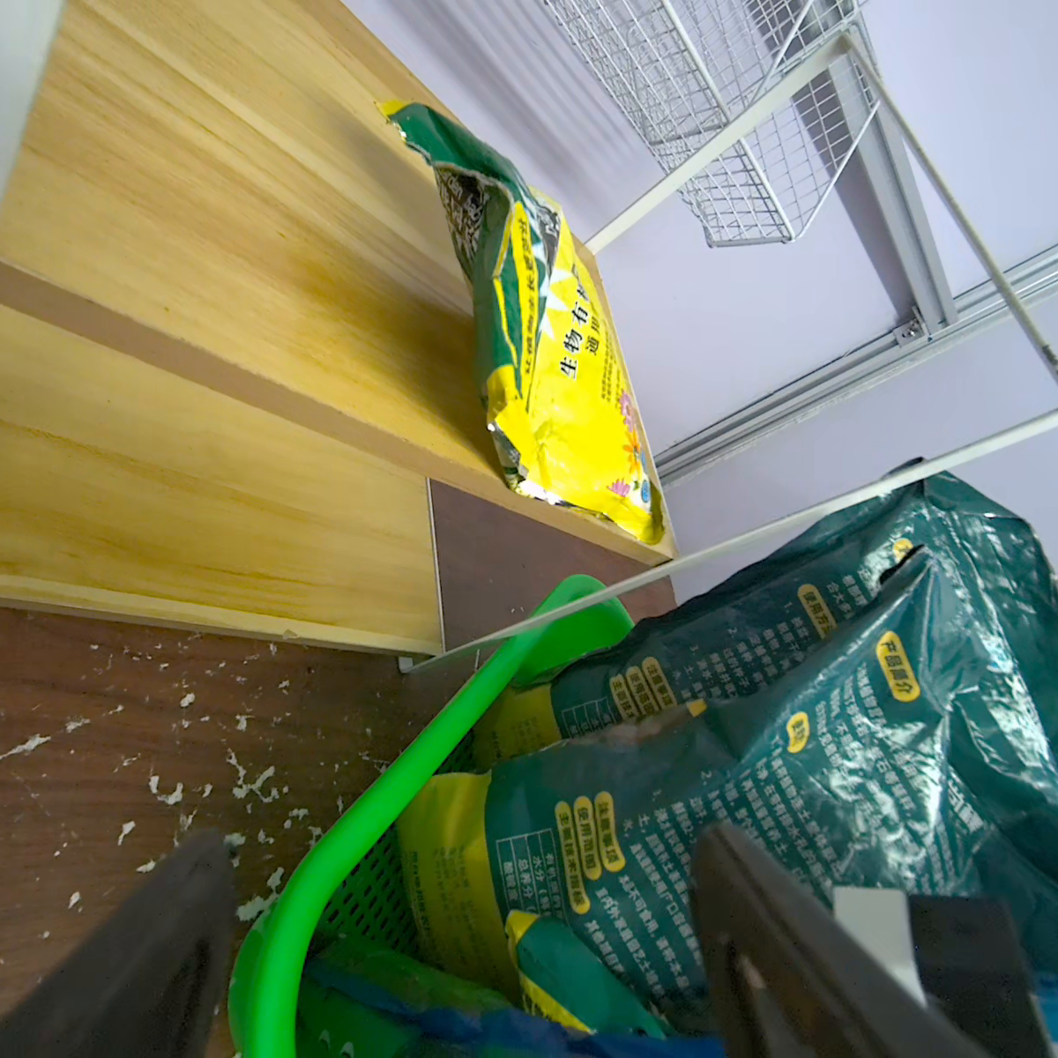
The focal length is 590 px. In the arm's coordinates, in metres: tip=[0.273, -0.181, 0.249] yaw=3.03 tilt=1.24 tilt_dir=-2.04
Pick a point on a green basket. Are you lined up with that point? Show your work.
Green basket: at (356, 846)
Spot straight below the gripper: (16, 927)
Gap right in the picture ≈ 0.084 m
Gap up in the picture ≈ 0.024 m
Picture right, in the arm's axes = (cos(yaw), sin(yaw)) = (cos(3.03), sin(3.03)) = (-0.994, 0.111)
Picture up, in the arm's axes = (-sin(yaw), cos(yaw)) = (-0.111, -0.994)
Move = gap right * picture right + gap up * picture up = 0.084 * (-0.994, 0.111) + 0.024 * (-0.111, -0.994) = (-0.086, -0.015) m
Goal = tip + move = (0.273, -0.181) + (-0.086, -0.015) = (0.187, -0.196) m
Length of the move = sqrt((-0.086)^2 + (-0.015)^2) = 0.087 m
Lined up (within 0.02 m)? 0.087 >= 0.02, so no
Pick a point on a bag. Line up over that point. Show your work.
Bag: at (550, 361)
Spot straight below the gripper: (16, 927)
Gap right in the picture ≈ 0.037 m
Gap up in the picture ≈ 0.137 m
Picture right, in the arm's axes = (cos(yaw), sin(yaw)) = (cos(3.03), sin(3.03)) = (-0.994, 0.111)
Picture up, in the arm's axes = (-sin(yaw), cos(yaw)) = (-0.111, -0.994)
Move = gap right * picture right + gap up * picture up = 0.037 * (-0.994, 0.111) + 0.137 * (-0.111, -0.994) = (-0.052, -0.132) m
Goal = tip + move = (0.273, -0.181) + (-0.052, -0.132) = (0.221, -0.313) m
Length of the move = sqrt((-0.052)^2 + (-0.132)^2) = 0.142 m
Lined up before the move (within 0.02 m)? 0.142 >= 0.02, so no
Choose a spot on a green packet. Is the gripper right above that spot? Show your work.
Green packet: at (721, 648)
Spot straight below the gripper: (16, 927)
Gap right in the picture ≈ 0.186 m
Gap up in the picture ≈ 0.098 m
Picture right, in the arm's axes = (cos(yaw), sin(yaw)) = (cos(3.03), sin(3.03)) = (-0.994, 0.111)
Picture up, in the arm's axes = (-sin(yaw), cos(yaw)) = (-0.111, -0.994)
Move = gap right * picture right + gap up * picture up = 0.186 * (-0.994, 0.111) + 0.098 * (-0.111, -0.994) = (-0.196, -0.077) m
Goal = tip + move = (0.273, -0.181) + (-0.196, -0.077) = (0.077, -0.258) m
Length of the move = sqrt((-0.196)^2 + (-0.077)^2) = 0.211 m
Lined up (within 0.02 m)? 0.211 >= 0.02, so no
